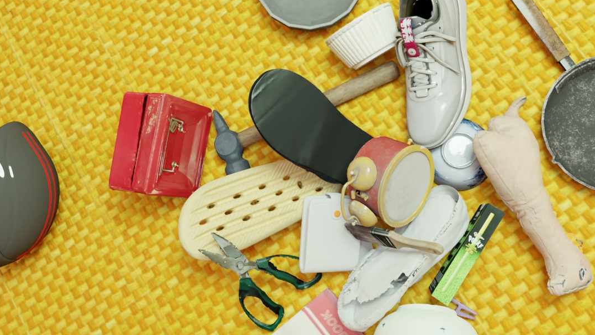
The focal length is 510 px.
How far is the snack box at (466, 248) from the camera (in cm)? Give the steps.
Edges: (494, 206), (436, 299)
Real span parallel to the image plane ~ 15.7 cm
Apparent span = sqrt((494 - 436)**2 + (299 - 206)**2) = 110 px
Depth = focal length * real span / apparent span = 510 * 15.7 / 110 = 72.8 cm
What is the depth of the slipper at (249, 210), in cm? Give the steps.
Edges: (182, 247), (340, 184)
Real span parallel to the image plane ~ 26.3 cm
Apparent span = sqrt((340 - 182)**2 + (247 - 184)**2) = 170 px
Depth = focal length * real span / apparent span = 510 * 26.3 / 170 = 78.9 cm
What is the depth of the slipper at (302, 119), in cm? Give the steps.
Edges: (253, 83), (348, 165)
Real span parallel to the image plane ~ 18.6 cm
Apparent span = sqrt((348 - 253)**2 + (165 - 83)**2) = 125 px
Depth = focal length * real span / apparent span = 510 * 18.6 / 125 = 75.9 cm
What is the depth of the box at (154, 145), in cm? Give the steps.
Edges: (168, 94), (151, 195)
Real span parallel to the image plane ~ 16.2 cm
Apparent span = sqrt((168 - 151)**2 + (195 - 94)**2) = 102 px
Depth = focal length * real span / apparent span = 510 * 16.2 / 102 = 81.0 cm
